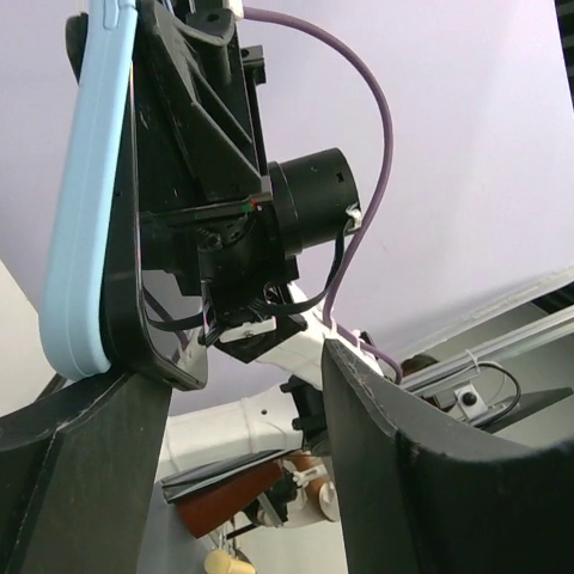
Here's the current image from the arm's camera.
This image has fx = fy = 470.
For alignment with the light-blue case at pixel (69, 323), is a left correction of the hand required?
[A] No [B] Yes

B

